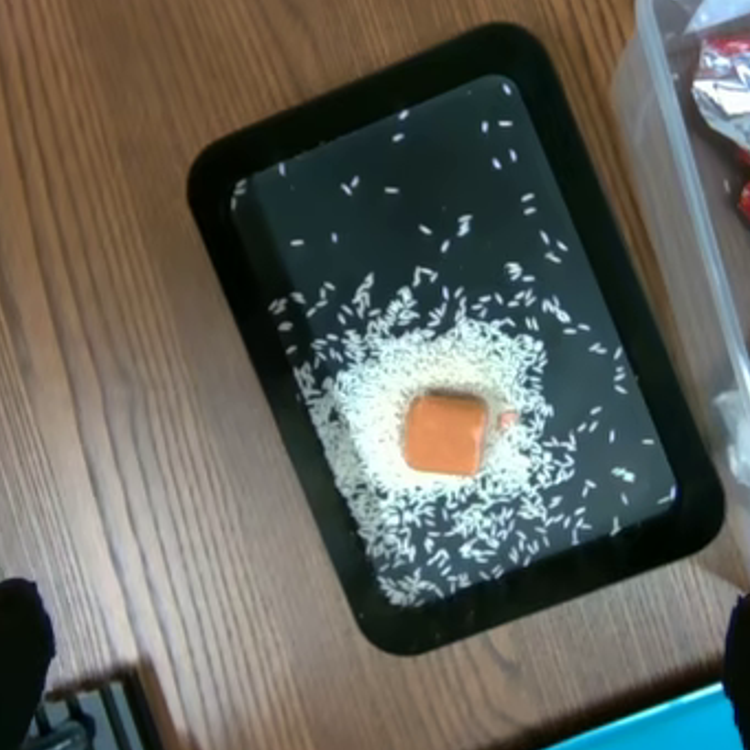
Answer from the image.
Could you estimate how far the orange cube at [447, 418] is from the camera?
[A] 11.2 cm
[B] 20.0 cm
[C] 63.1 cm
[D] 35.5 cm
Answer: [D] 35.5 cm
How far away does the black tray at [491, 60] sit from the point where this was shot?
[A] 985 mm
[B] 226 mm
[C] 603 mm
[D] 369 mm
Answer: [D] 369 mm
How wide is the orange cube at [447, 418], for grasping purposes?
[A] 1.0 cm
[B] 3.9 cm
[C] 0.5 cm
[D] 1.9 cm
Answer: [B] 3.9 cm
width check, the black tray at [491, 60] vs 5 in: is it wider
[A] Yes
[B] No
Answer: [A] Yes
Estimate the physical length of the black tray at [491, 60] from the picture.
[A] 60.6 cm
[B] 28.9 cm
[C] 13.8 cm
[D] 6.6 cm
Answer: [B] 28.9 cm
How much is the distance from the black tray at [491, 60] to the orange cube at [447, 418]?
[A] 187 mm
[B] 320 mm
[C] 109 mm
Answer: [A] 187 mm
